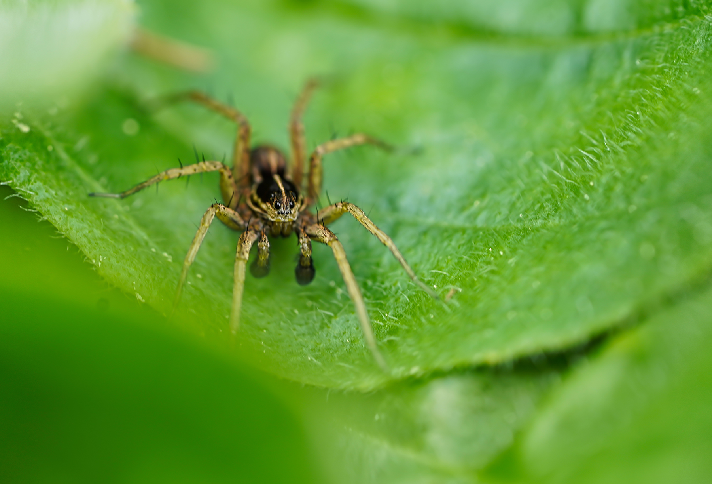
Operator: narrower than 3cm, the spider at <274, 204>? (yes/no)
Robot: Yes.
Operator: please estimate depth for the spider at <274, 204>
Robot: ~3.7cm.
